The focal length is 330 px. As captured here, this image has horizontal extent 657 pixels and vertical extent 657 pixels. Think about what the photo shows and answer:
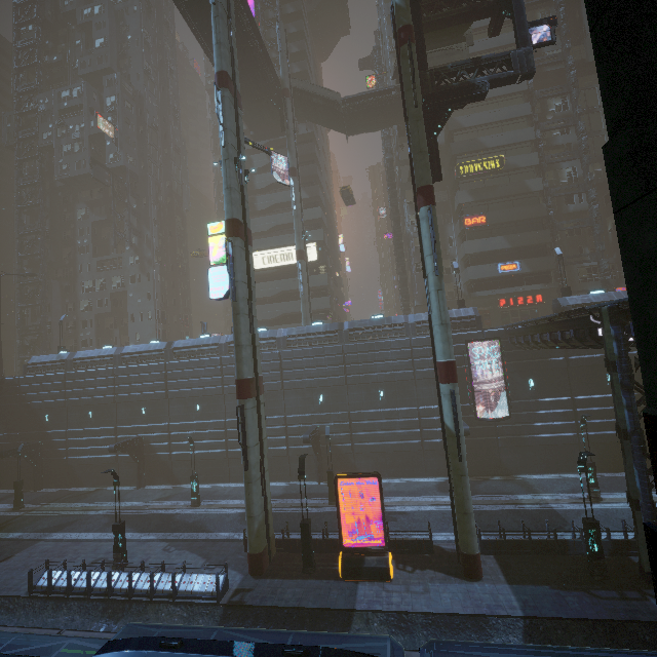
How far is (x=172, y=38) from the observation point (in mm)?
62969

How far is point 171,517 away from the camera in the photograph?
24812 mm

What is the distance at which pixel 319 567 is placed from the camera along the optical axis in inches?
682

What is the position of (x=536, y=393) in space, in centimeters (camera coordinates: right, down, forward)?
(1701, 533, 2688)

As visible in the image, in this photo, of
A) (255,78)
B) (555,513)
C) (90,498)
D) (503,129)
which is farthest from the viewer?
(503,129)

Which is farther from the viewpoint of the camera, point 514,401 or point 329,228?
point 329,228

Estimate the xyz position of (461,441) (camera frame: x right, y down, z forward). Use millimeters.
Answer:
(6377, 5441, 15758)

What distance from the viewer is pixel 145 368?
33.2 meters

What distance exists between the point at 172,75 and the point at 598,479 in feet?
280

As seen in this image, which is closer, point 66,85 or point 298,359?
point 298,359

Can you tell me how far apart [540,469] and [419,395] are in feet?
35.8

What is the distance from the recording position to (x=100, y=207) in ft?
173

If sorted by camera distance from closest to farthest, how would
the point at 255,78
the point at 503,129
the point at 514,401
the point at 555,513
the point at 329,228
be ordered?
the point at 555,513
the point at 514,401
the point at 255,78
the point at 503,129
the point at 329,228

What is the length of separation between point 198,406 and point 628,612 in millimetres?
31233

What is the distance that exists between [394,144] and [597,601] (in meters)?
47.7

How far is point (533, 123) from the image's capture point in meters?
38.3

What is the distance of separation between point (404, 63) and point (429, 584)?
2622 cm

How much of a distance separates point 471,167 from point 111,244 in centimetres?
5449

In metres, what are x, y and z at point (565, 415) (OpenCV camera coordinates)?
(18.89, 6.92, 26.22)

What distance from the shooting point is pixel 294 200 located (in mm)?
34156

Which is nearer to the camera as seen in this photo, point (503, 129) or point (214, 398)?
point (214, 398)

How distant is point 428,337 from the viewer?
93.5ft

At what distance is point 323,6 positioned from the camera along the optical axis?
50.8 metres
